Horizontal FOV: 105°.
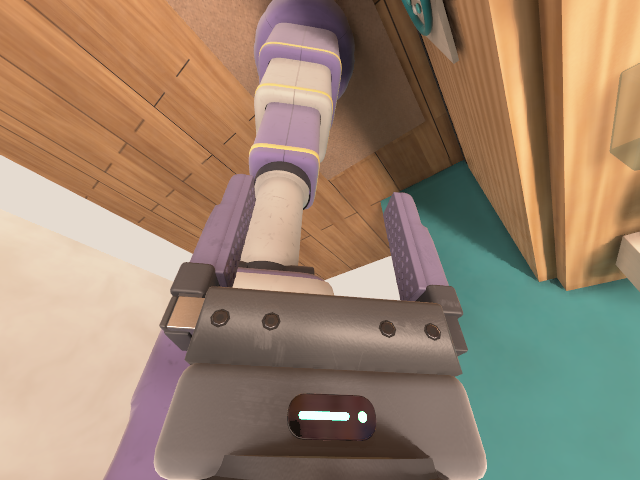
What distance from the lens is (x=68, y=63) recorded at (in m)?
1.218

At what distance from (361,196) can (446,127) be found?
2.210ft

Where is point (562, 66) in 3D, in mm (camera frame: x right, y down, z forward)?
(387, -277, 396)

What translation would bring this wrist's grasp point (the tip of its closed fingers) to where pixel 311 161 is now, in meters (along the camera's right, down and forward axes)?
(-0.018, -0.132, 0.360)

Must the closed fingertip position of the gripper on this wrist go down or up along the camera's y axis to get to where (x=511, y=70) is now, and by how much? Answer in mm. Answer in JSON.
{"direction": "up", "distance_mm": 286}

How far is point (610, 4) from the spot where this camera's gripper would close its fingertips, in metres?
0.539

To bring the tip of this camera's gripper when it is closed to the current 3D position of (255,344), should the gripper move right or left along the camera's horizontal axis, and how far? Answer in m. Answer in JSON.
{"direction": "left", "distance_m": 0.017}

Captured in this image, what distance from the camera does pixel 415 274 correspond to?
9.4cm

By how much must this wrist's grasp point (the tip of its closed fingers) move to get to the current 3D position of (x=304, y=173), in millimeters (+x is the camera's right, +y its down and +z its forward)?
(-33, -111, 370)

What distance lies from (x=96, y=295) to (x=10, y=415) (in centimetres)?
91.1

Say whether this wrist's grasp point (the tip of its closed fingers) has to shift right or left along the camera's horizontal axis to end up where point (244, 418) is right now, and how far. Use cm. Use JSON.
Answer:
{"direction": "left", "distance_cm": 1.7}

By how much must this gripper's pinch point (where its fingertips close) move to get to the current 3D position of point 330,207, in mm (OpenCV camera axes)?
(80, -231, 1806)

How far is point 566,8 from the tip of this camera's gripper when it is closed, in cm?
50.0

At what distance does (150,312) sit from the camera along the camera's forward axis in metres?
2.586

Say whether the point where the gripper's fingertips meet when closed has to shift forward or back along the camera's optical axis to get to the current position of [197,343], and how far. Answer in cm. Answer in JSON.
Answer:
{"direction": "back", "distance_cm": 6.9}

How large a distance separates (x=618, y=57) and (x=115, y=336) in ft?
10.642

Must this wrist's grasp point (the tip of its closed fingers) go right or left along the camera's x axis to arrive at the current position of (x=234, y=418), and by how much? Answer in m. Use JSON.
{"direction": "left", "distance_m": 0.019}

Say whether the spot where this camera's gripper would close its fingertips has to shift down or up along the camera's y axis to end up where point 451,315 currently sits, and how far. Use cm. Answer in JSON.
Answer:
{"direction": "down", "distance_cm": 4.9}

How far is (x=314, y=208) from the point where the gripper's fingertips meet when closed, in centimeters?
183.2

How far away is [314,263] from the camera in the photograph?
254.5 centimetres
